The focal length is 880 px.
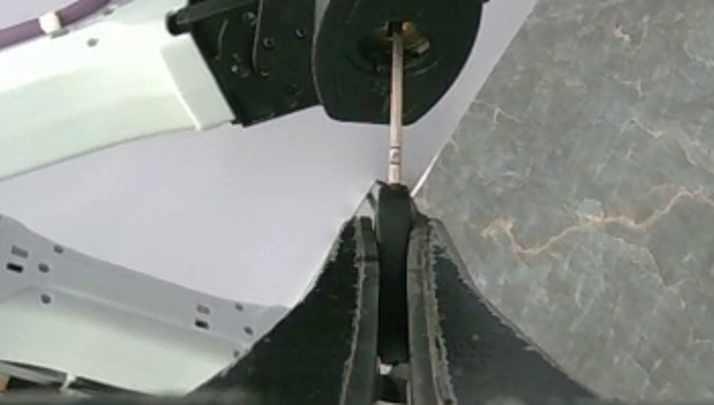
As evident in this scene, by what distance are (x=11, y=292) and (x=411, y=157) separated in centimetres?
45.9

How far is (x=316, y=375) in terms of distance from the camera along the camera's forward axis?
8.4 cm

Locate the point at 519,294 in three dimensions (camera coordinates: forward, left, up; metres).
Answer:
(0.620, -0.116, -0.064)

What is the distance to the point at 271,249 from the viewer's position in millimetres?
887

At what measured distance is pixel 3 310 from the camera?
0.459 meters

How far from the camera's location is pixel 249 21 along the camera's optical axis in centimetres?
34.0

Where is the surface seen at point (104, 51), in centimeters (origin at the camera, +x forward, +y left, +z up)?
(36.2, 10.3, 6.2)

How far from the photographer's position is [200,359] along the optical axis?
514 mm

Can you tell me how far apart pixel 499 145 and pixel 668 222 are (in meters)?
0.209

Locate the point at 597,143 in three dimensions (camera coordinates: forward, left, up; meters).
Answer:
(0.606, -0.169, 0.042)

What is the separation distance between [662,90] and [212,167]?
427 millimetres

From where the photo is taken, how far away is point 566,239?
596 mm

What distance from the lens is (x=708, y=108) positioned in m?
0.524

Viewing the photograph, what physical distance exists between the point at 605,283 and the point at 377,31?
42.6cm

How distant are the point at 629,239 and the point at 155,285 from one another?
0.289 meters

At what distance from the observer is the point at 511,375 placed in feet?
0.272

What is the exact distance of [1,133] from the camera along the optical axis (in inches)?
15.12

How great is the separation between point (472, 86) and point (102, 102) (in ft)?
1.575
